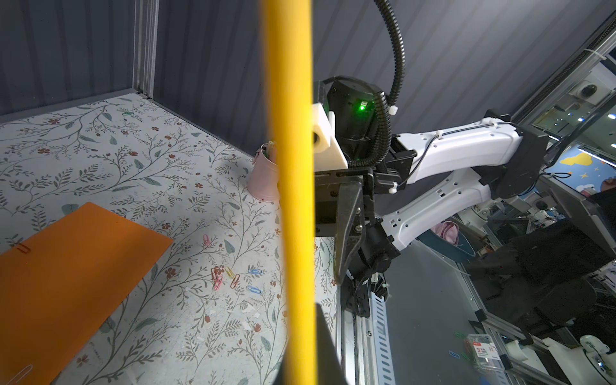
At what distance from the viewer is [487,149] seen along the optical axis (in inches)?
13.37

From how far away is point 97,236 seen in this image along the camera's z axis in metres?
0.338

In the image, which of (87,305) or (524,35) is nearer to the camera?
(87,305)

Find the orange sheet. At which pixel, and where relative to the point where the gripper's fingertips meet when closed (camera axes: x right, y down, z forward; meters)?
(66,266), offset (-0.332, 0.045, 0.202)

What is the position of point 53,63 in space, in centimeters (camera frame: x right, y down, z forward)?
(-53.9, -25.5, 45.6)

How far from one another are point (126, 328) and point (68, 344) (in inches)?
2.02

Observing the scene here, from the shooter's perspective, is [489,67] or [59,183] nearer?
[59,183]

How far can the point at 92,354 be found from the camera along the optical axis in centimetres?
25.4

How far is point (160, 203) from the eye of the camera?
0.429m

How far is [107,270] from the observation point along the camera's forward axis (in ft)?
1.033

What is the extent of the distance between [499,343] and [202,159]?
98.6 centimetres

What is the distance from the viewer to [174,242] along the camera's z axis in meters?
0.390

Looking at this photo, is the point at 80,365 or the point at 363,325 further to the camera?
the point at 363,325

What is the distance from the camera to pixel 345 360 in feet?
1.283

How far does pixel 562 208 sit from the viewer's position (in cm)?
63.4

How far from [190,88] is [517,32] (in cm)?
88.0

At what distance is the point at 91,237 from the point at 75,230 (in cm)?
2.4

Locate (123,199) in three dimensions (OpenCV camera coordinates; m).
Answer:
(-0.341, 0.013, 0.399)
